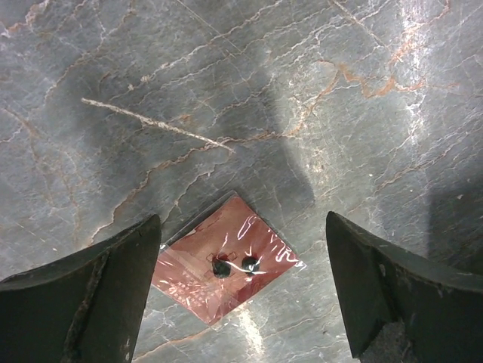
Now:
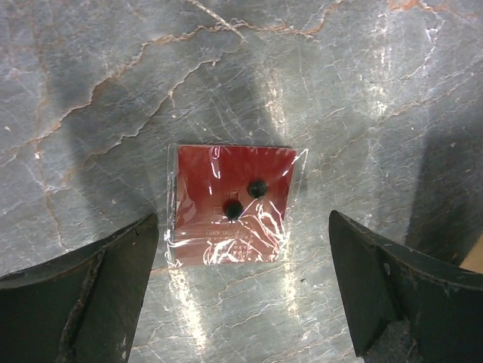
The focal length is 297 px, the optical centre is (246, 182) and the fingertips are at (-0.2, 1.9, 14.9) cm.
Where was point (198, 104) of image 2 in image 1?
[201, 207]
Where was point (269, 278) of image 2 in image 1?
[292, 334]
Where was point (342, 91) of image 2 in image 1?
[332, 173]
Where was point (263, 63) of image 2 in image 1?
[252, 165]
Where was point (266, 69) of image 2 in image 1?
[256, 169]
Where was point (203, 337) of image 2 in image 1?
out of view
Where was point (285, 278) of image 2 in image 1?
[307, 332]
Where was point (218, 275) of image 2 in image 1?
[243, 336]
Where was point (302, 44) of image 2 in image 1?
[285, 144]
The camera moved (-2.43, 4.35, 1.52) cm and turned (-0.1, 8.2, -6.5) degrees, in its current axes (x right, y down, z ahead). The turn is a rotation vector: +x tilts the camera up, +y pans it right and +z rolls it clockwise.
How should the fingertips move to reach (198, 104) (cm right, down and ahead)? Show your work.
Same point in image 1: (201, 207)
Lens distortion: small
Without the rotation = (201, 207) rotated by (0.1, -8.2, 6.5) degrees = (154, 199)
Shift in y = 199 - 104 = 95 px
Pixels from centre = 199 - 182 = 17 px
Depth = (focal length · move down - pixels from centre · move ahead) / shift = (297 · 4.35 - 17 · 1.52) / 95 = (1291.95 - 25.84) / 95 = 1266.11 / 95 = 13.3 cm
Right of the camera = (x - centre x) · depth / focal length = (198 - 246) · 13.3 / 297 = -2.1 cm
Down from the camera = (y - centre y) · depth / focal length = (104 - 182) · 13.3 / 297 = -3.5 cm
Offset = (right, down, depth) - fingertips = (-2.1, -3.5, 13.3) - (-0.2, 1.9, 14.9) = (-1.9, -5.4, -1.6) cm
Between the fingers? no
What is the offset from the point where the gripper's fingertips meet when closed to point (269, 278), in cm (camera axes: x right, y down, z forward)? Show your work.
Same point in image 1: (292, 334)
Lens distortion: small
Without the rotation = (292, 334) rotated by (0.1, -8.2, 6.5) degrees = (232, 334)
Shift in y = 334 - 278 = 56 px
Pixels from centre = 334 - 182 = 152 px
Depth = (focal length · move down - pixels from centre · move ahead) / shift = (297 · 4.35 - 152 · 1.52) / 56 = (1291.95 - 231.04) / 56 = 1060.91 / 56 = 18.9 cm
Right of the camera = (x - centre x) · depth / focal length = (269 - 246) · 18.9 / 297 = 1.5 cm
Down from the camera = (y - centre y) · depth / focal length = (278 - 182) · 18.9 / 297 = 6.1 cm
Offset = (right, down, depth) - fingertips = (1.5, 6.1, 18.9) - (-0.2, 1.9, 14.9) = (1.7, 4.2, 4.0) cm
Between the fingers? no
